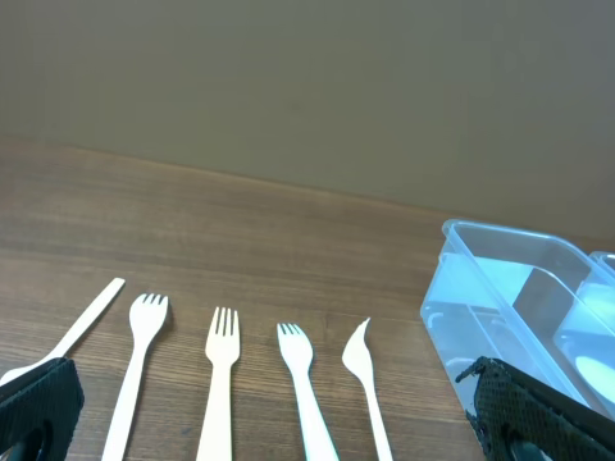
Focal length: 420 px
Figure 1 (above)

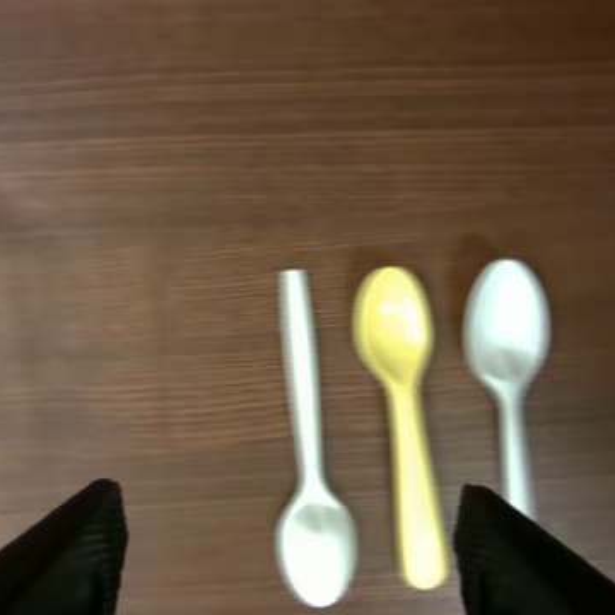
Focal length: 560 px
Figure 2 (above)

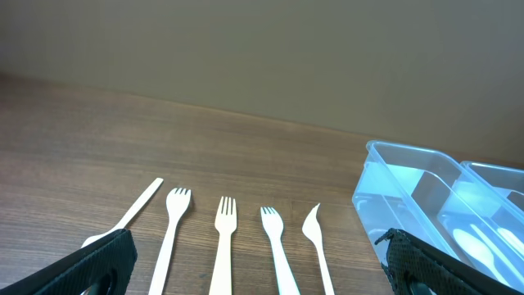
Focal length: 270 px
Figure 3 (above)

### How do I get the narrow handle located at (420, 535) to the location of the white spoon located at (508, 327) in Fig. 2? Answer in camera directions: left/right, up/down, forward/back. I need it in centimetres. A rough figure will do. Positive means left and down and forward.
-4, -10, -1

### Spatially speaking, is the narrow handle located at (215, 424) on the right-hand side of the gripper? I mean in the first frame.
no

